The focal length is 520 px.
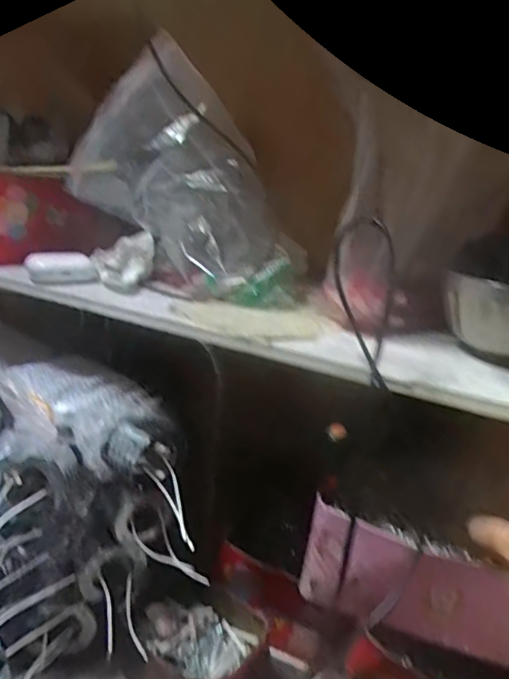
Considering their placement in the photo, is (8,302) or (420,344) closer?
(420,344)

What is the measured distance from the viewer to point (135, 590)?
17.41 inches

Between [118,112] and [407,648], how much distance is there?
20.24 inches

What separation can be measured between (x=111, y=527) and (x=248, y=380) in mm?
171

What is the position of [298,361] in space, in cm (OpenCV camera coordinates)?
(2.9, 1.5, 35.3)

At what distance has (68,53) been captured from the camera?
0.713 metres

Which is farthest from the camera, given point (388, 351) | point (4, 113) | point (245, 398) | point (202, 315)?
point (4, 113)

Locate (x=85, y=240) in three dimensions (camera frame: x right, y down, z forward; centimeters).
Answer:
(-21.3, -12.5, 65.7)

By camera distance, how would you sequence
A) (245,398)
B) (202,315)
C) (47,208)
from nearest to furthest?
(202,315) < (245,398) < (47,208)

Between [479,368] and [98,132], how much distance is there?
0.356m

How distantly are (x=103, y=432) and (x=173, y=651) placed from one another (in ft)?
0.624

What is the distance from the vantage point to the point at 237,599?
1.554ft

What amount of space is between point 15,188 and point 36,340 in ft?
0.684

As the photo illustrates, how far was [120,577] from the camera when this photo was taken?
17.34 inches

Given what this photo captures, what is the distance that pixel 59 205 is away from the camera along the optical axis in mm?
588

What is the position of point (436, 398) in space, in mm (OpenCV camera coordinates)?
(113, 37, 323)

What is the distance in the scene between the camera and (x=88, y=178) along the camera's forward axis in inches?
19.13

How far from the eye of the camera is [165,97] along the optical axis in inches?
18.62

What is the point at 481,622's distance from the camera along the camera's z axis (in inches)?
16.23

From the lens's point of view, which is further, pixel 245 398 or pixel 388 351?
pixel 245 398

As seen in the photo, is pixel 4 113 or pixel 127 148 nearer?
pixel 127 148

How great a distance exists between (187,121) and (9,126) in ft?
1.278

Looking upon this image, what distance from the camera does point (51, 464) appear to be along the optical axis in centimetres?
37.6
